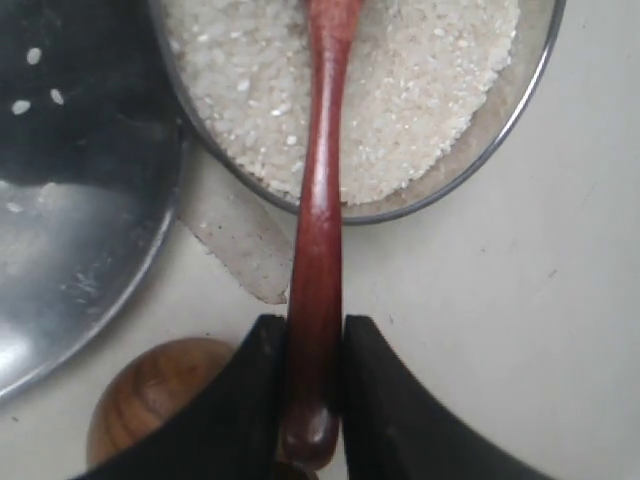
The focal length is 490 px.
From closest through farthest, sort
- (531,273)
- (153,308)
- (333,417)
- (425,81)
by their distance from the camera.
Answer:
1. (333,417)
2. (425,81)
3. (153,308)
4. (531,273)

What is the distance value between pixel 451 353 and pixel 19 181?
263mm

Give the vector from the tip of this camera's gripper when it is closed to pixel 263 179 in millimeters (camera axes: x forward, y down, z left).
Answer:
(29, -44, 16)

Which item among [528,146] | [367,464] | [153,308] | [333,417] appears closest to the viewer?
[367,464]

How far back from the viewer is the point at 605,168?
339 millimetres

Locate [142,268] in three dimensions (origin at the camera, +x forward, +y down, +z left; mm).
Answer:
(181, 18, 64)

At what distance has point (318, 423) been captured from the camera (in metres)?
0.11

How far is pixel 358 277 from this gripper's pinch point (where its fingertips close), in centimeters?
13.9

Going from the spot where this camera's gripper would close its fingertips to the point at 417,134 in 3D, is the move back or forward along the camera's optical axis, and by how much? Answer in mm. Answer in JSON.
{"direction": "forward", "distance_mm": 52}

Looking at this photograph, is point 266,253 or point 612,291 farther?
point 612,291

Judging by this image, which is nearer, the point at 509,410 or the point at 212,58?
the point at 212,58

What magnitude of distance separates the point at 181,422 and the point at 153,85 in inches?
4.93

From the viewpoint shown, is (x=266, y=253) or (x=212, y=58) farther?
(x=266, y=253)

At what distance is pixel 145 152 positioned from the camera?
17.3cm

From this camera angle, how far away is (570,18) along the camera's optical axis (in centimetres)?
27.2

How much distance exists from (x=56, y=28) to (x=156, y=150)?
4.7 cm

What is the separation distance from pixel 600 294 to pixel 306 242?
0.36 metres

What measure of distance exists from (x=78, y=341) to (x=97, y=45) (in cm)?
10.2

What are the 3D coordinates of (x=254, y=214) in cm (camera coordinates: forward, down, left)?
(21.3, -0.2, 2.8)

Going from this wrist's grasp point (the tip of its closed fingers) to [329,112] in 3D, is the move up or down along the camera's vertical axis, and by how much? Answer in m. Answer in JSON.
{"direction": "up", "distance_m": 0.058}

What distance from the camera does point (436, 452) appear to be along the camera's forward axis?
0.07 meters

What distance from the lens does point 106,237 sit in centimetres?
17.8

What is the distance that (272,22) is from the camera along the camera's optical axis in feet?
0.43

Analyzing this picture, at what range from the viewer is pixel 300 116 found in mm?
144

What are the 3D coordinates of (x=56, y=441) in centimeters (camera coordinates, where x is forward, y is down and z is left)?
(20.2, 9.0, 10.7)

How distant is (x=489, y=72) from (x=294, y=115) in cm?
8.2

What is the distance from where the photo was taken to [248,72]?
132mm
